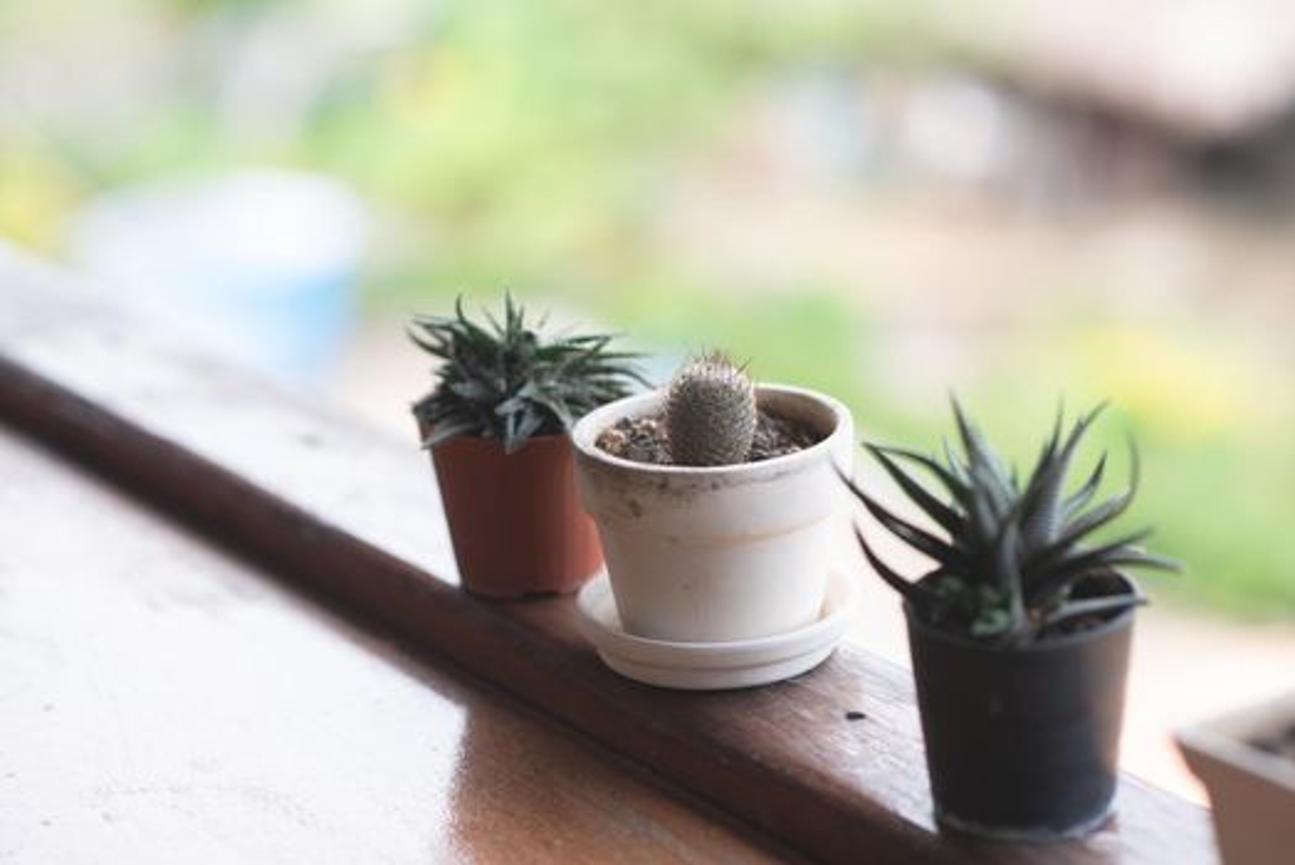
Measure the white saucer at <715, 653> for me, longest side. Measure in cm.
7.6 cm
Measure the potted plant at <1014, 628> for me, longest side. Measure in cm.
12.3 cm
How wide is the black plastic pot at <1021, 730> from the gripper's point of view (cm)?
5.6 cm
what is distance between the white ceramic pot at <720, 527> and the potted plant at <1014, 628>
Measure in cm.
11.5 cm
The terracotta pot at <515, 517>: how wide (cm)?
6.3 cm
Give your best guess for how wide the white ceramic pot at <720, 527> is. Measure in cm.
7.8 cm
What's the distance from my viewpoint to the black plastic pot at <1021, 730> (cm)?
82.8 cm
